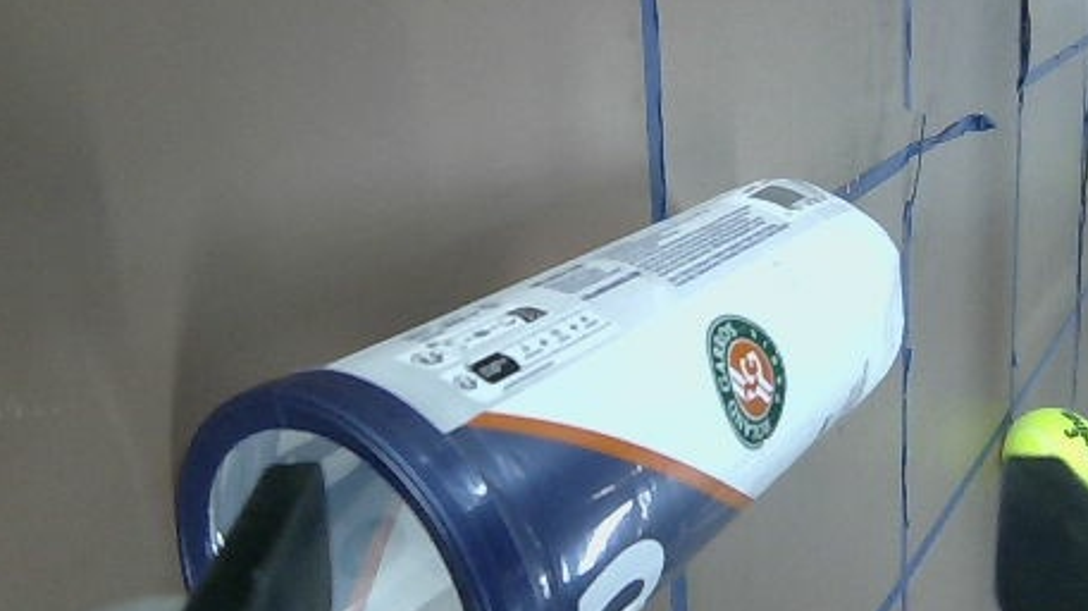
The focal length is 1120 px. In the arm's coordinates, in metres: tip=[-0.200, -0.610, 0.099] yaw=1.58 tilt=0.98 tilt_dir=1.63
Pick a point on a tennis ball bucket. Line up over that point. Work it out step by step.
Tennis ball bucket: pixel (533, 454)
Where the gripper would land: (416, 400)
Offset right in the picture ≈ 0.013 m
Offset up in the picture ≈ -0.011 m
Picture right, in the arm's axes = (cos(yaw), sin(yaw)) = (cos(1.58), sin(1.58)) = (-0.009, 1.000)
Picture up, in the arm's axes = (-sin(yaw), cos(yaw)) = (-1.000, -0.009)
Move = offset right × picture right + offset up × picture up = 0.013 × (-0.009, 1.000) + (-0.011) × (-1.000, -0.009) = (0.011, 0.013) m
Target = tip + move = (-0.200, -0.610) + (0.011, 0.013) = (-0.189, -0.597) m
Length of the move = √(0.011² + 0.013²) = 0.017 m
Lined up to begin with (within 0.02 m)? 0.017 < 0.02, so yes
